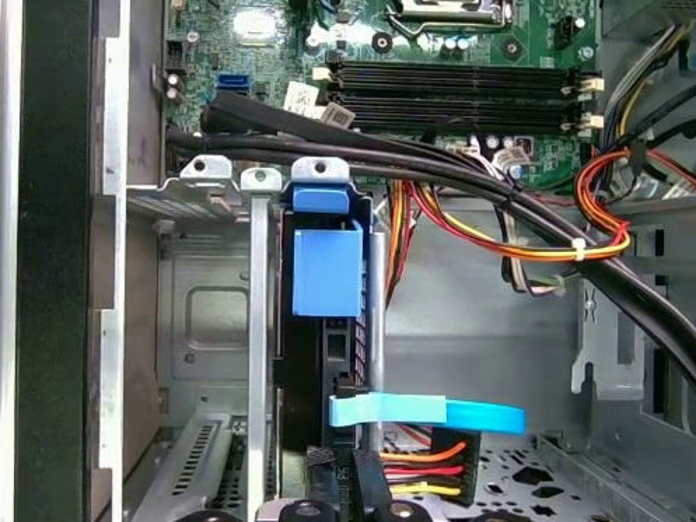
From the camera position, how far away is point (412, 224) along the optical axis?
1.066ft

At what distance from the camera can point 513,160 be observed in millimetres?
309

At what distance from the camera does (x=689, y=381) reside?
218mm

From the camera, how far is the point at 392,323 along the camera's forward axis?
33.0 cm

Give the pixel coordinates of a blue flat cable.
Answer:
[423,412]

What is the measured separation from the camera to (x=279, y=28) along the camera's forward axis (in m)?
0.306

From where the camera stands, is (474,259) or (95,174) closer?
(95,174)

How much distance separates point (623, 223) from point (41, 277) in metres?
0.240

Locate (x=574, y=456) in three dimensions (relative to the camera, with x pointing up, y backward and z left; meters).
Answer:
(-0.112, -0.325, -0.129)

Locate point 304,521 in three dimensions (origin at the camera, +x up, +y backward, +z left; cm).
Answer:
(-5.1, -10.8, 0.9)

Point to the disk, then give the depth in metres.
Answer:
(325, 274), 0.167 metres

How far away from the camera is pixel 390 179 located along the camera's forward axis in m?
0.258

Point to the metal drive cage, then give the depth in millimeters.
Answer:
[206,316], 315 millimeters

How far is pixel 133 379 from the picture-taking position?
9.83 inches

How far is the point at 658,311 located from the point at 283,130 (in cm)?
17.1

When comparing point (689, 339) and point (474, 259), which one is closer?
point (689, 339)

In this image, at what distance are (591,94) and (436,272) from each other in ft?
0.432

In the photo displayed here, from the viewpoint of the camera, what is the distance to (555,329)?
0.343 m

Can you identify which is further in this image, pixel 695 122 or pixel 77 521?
pixel 695 122

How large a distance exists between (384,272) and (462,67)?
0.589ft
